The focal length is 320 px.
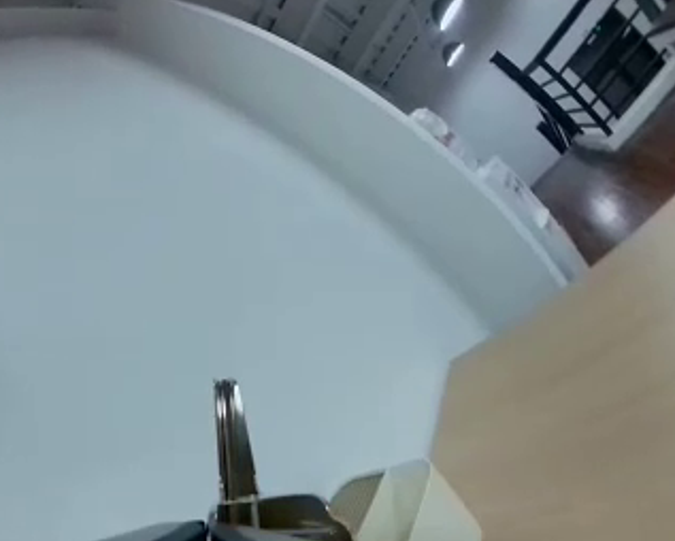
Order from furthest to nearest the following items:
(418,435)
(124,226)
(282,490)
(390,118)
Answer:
(390,118) → (418,435) → (124,226) → (282,490)

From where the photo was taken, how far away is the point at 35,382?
0.196 m

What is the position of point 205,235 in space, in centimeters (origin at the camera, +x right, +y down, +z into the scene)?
(-20.4, -6.3, 49.8)

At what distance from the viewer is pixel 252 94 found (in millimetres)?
1103

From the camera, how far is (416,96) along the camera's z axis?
6.079 m

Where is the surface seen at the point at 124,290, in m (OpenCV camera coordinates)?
(-0.249, 0.014, 0.333)

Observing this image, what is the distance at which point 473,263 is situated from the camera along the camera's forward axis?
3.583 ft

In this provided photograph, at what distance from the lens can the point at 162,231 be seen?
1.466 ft

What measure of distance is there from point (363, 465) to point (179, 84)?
1210mm

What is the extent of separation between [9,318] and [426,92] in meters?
6.903

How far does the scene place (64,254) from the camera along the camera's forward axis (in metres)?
0.312

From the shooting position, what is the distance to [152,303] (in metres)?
0.346

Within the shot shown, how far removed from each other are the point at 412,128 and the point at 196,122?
62.8 cm

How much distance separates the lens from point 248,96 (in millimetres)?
1108

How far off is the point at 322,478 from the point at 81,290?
0.364 m

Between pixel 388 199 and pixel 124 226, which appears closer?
pixel 124 226

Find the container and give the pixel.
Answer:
(412, 522)

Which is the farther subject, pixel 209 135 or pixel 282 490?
pixel 209 135
